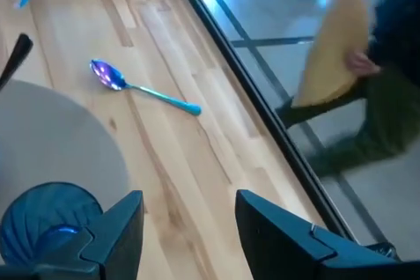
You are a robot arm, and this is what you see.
My fingers vs the purple-bowled spoon near (108, 75): how far apart, left to right, in millimeters? Digits only. Count right as positive.
=> -112
How far forward along the tool axis does the purple-bowled spoon near (108, 75) sit relative to the gripper's fingertips, in millimeters? Digits only.
=> 394
Say whether I should move up or down, in my camera's view, to point at the purple-bowled spoon near (108, 75).
=> up
